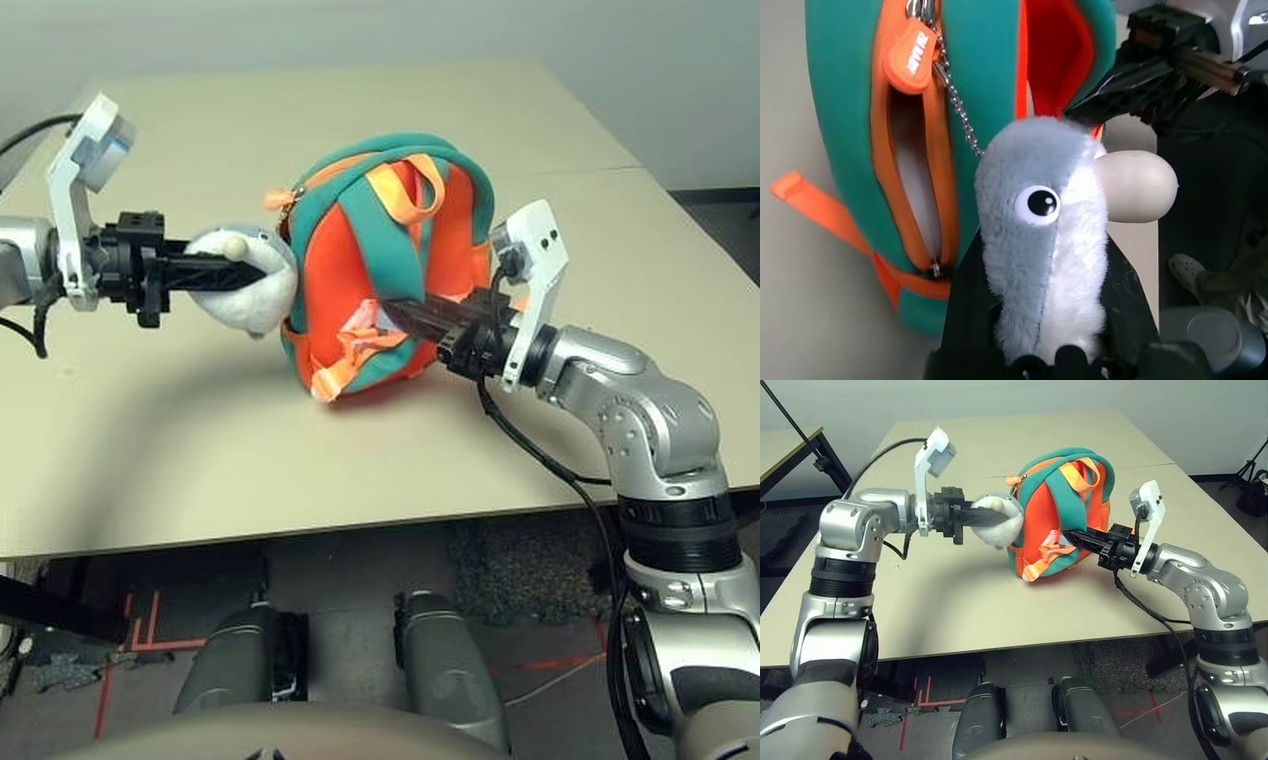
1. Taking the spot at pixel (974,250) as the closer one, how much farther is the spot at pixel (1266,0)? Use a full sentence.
Seen from the camera, the spot at pixel (1266,0) lies further off than the spot at pixel (974,250) by about 15.7 cm.
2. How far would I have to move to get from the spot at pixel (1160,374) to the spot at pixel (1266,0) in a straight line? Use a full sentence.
In the real scene, the spot at pixel (1160,374) and the spot at pixel (1266,0) are separated by 29.4 cm, point to point.
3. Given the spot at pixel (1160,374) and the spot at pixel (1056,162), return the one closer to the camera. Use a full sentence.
Weighing the spot at pixel (1160,374) against the spot at pixel (1056,162) for camera distance, the nearer is the spot at pixel (1160,374).
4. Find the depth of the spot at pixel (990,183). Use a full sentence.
From the viewpoint of this photo, the spot at pixel (990,183) is 8.3 cm away.
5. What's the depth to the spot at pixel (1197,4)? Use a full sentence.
The depth of the spot at pixel (1197,4) is 22.8 cm.
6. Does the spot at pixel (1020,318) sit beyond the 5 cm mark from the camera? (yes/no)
yes
